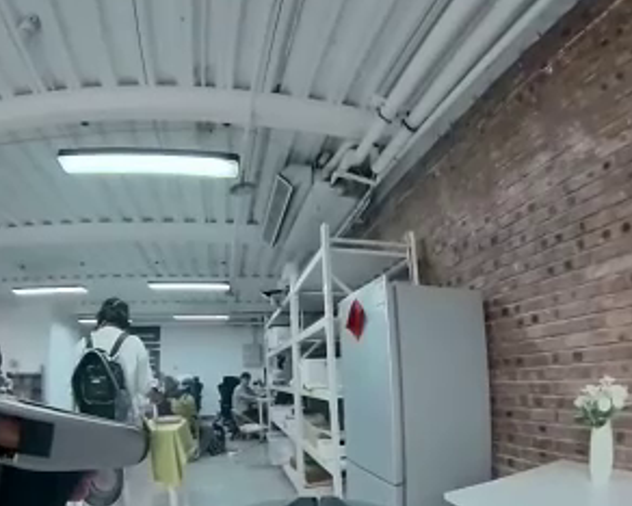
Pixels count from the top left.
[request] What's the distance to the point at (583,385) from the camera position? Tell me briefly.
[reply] From the lens, the point at (583,385) is about 95cm away.
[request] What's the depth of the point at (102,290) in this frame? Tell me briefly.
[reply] The range from the camera to the point at (102,290) is 467cm.
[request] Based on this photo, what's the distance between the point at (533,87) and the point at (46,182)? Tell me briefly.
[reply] From the point at (533,87) to the point at (46,182) it is 390cm.
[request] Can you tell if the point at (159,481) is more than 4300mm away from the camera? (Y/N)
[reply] N
